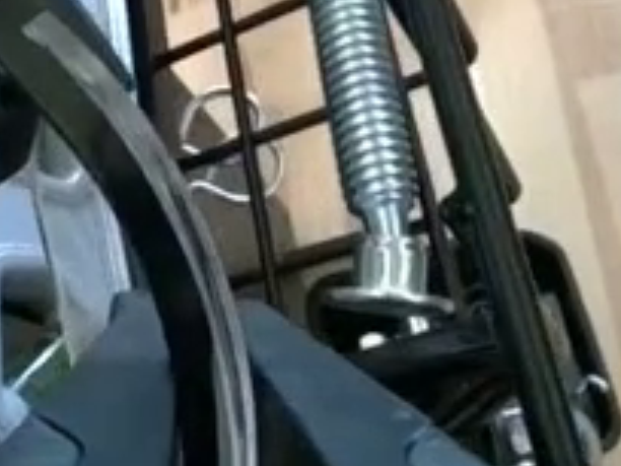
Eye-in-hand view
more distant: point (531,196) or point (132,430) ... point (531,196)
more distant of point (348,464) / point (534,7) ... point (534,7)
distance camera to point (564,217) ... 528 mm
